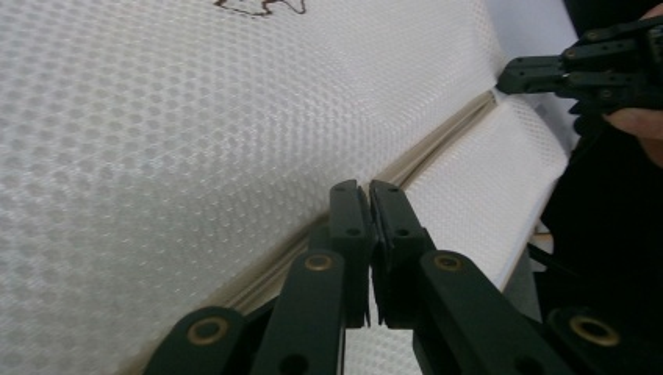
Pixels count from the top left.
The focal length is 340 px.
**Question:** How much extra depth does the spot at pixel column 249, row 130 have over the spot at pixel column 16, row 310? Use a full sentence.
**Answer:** The offset in depth of the spot at pixel column 249, row 130 relative to the spot at pixel column 16, row 310 is 4cm.

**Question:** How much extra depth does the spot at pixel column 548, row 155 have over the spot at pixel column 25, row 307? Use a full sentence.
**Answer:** The offset in depth of the spot at pixel column 548, row 155 relative to the spot at pixel column 25, row 307 is 17cm.

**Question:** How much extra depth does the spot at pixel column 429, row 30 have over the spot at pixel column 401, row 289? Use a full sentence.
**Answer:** The offset in depth of the spot at pixel column 429, row 30 relative to the spot at pixel column 401, row 289 is 14cm.

